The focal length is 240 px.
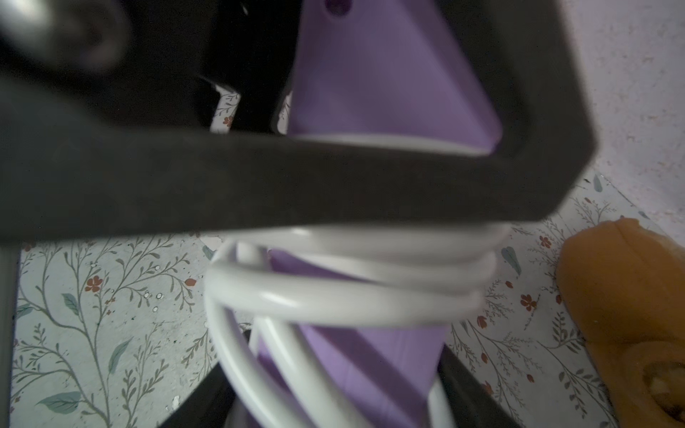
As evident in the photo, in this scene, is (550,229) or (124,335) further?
(550,229)

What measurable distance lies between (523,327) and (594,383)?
0.236 ft

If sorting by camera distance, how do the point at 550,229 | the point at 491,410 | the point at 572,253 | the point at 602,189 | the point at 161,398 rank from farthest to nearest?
the point at 602,189 > the point at 550,229 > the point at 572,253 > the point at 161,398 > the point at 491,410

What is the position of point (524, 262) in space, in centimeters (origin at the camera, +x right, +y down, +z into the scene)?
(22.2, 5.9, 28.6)

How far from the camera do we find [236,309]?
5.5 cm

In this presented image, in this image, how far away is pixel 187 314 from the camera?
0.241m

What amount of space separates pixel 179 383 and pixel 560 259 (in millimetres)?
399

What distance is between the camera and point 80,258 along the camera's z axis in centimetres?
25.8

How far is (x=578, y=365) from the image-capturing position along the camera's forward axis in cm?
24.1

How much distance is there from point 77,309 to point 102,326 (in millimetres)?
34

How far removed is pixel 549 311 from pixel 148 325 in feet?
1.375

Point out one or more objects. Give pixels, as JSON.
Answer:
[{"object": "cord", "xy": [351, 295]}]

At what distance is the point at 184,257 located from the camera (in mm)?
265

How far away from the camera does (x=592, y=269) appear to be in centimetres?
23.1

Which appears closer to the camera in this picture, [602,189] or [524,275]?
[524,275]

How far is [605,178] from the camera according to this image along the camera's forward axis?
0.354m

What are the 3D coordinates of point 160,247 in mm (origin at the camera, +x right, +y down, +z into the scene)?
(-201, 40, 269)

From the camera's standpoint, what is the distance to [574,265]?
0.798ft
